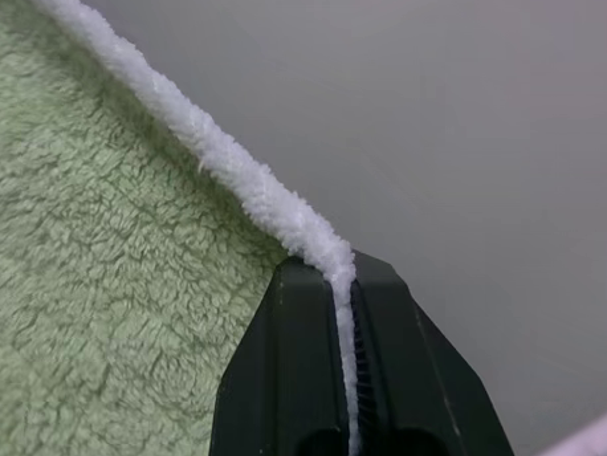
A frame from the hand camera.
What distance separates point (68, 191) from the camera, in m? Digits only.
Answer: 0.103
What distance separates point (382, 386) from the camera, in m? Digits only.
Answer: 0.068
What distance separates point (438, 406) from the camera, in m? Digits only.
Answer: 0.066
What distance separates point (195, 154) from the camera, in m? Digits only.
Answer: 0.089
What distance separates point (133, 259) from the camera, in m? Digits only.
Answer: 0.103
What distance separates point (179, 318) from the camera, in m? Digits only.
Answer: 0.102
